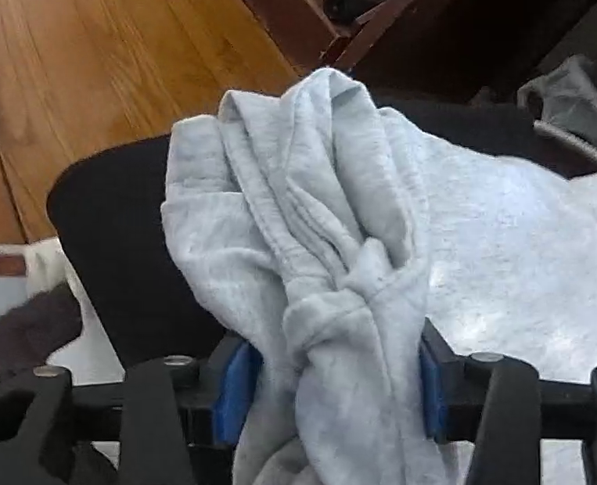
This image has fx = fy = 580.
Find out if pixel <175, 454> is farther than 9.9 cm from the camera No.
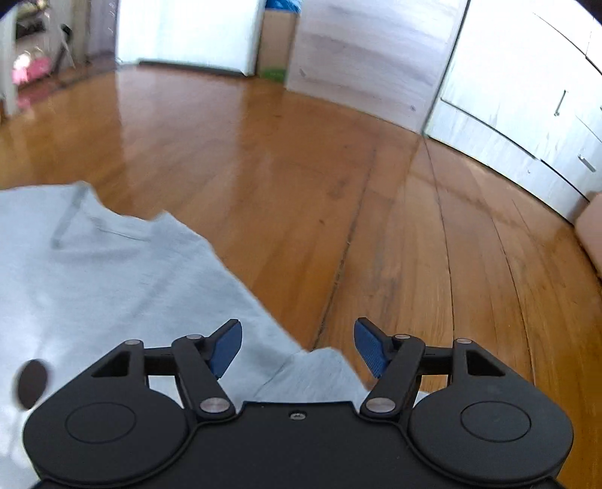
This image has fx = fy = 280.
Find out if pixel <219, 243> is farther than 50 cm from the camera No.
